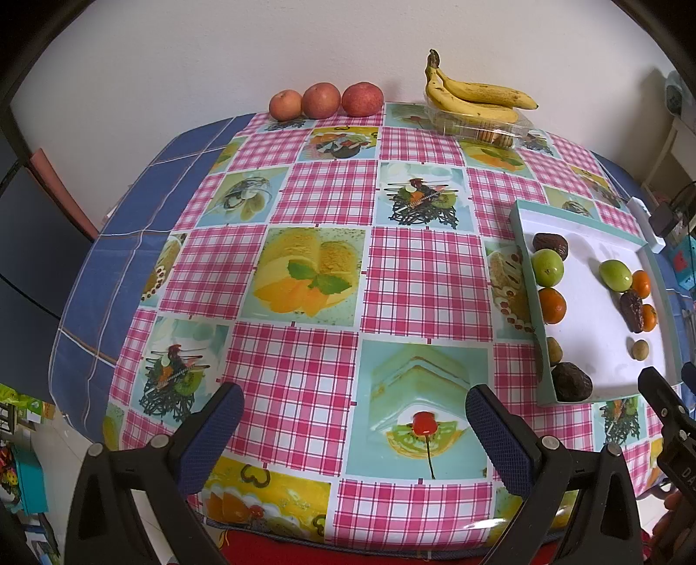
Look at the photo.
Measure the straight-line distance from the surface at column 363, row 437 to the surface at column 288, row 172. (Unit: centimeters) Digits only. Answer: 34.9
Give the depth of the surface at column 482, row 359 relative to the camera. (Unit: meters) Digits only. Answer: 0.215
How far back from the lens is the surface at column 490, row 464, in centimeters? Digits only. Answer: 16.9
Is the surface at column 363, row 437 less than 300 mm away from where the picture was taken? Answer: yes
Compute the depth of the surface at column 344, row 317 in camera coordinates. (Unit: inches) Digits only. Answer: 9.6
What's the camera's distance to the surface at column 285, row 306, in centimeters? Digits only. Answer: 25.3
